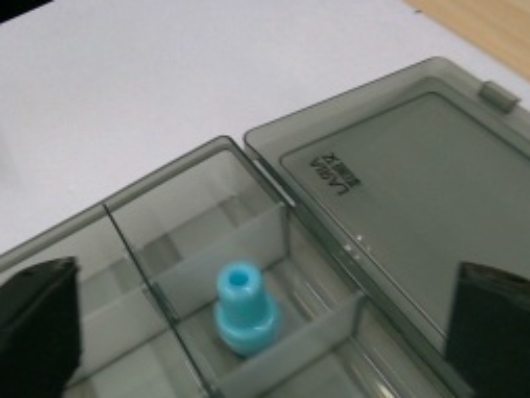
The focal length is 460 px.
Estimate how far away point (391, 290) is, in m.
0.195
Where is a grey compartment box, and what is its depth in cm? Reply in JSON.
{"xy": [412, 180], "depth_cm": 22.3}
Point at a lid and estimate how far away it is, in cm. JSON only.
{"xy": [445, 182], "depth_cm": 22.0}
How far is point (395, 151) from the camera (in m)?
0.231
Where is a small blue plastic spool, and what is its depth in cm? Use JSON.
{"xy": [245, 311], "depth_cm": 17.6}
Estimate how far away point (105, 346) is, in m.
0.190
